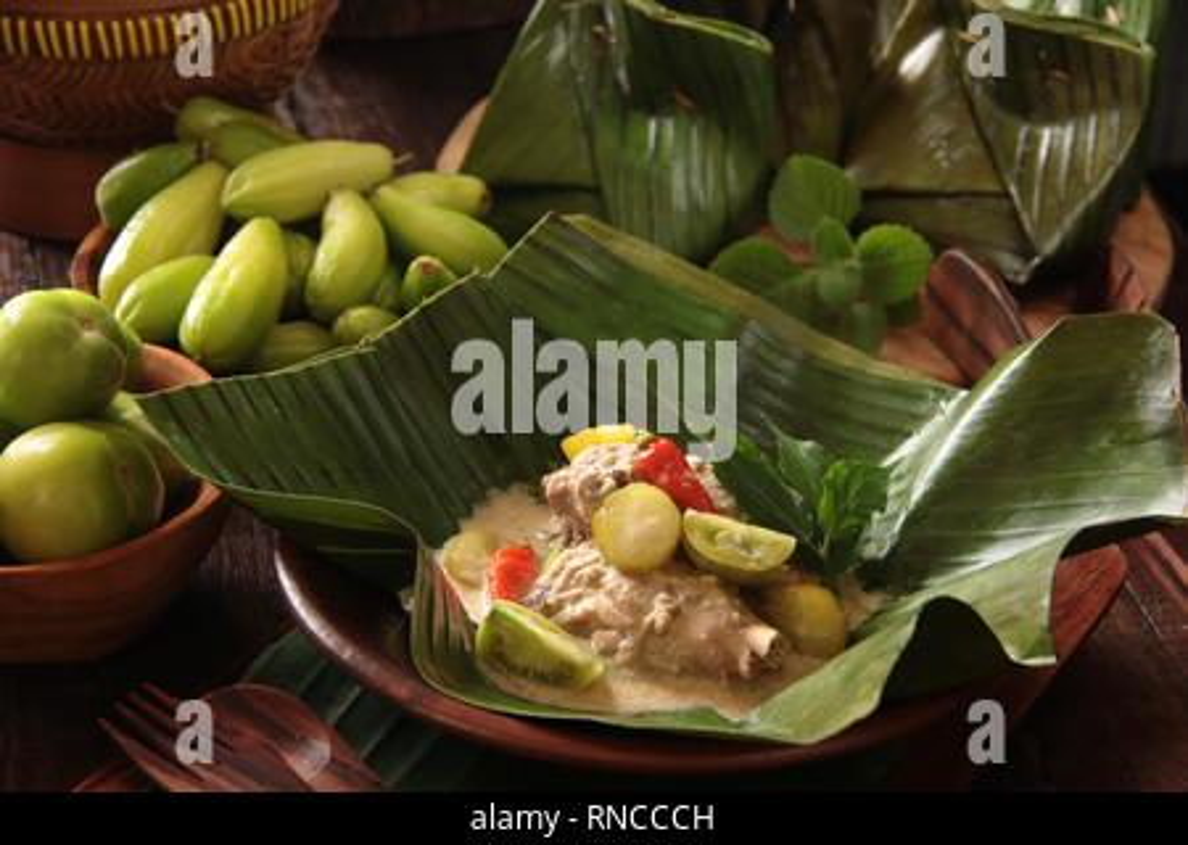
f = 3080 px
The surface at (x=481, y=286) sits 103.8 cm from the camera.
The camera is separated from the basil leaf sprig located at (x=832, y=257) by 118.2 cm.
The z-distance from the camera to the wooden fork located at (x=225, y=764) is 88.8 cm.
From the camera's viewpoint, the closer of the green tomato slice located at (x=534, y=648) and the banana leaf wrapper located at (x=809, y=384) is the green tomato slice.
